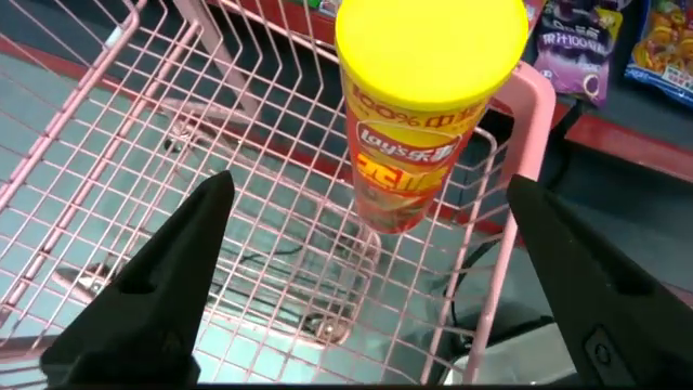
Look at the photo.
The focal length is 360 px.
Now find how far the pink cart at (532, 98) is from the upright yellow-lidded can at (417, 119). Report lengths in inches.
5.5 inches
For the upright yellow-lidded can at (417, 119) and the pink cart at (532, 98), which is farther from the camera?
the pink cart
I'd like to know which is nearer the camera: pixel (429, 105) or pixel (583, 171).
pixel (429, 105)
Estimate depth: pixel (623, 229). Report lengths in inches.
35.3 inches
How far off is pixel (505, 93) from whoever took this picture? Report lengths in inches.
9.6 inches
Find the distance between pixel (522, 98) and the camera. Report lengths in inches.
9.3 inches
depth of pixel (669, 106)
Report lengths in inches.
19.0 inches
